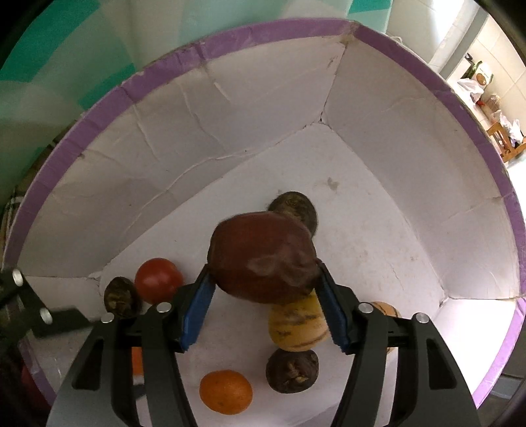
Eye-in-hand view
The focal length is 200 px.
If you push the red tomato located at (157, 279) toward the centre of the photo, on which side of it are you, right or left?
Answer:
left
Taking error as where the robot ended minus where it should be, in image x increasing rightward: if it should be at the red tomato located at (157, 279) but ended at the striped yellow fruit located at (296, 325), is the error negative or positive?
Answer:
positive
